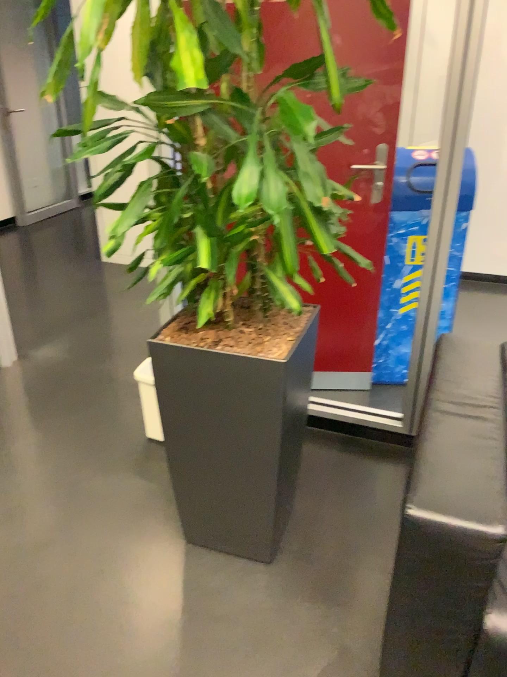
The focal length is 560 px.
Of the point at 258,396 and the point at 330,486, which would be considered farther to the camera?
the point at 330,486

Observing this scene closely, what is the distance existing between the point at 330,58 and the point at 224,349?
2.38ft

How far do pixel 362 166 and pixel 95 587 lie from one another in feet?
4.93

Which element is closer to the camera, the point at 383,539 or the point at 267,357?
the point at 267,357

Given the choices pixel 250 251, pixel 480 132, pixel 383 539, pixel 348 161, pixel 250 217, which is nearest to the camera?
pixel 250 217

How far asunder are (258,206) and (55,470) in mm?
1454

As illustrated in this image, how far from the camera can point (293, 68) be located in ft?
4.68

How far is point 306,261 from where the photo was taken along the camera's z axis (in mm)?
1690

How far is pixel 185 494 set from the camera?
1752 millimetres

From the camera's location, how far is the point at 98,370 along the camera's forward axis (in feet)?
9.41

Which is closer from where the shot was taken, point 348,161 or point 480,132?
point 348,161

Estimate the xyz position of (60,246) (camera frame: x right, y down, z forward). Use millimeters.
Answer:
(-1608, -713, 4723)

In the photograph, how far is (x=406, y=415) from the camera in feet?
7.70

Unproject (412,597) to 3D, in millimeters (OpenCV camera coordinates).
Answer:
(324, 540, 1143)

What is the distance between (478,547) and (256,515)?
2.52 ft

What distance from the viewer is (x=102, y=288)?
3.91 meters

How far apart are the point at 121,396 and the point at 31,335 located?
3.09 ft

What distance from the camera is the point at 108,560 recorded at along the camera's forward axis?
1.77m

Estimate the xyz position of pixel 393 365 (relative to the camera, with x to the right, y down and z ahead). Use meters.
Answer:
(0.68, 0.16, 2.71)

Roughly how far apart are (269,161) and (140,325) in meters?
2.35

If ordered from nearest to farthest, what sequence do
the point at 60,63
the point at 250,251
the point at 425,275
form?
1. the point at 60,63
2. the point at 250,251
3. the point at 425,275

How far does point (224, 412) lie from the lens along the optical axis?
5.05 feet

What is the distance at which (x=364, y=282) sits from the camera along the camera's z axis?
8.13 ft
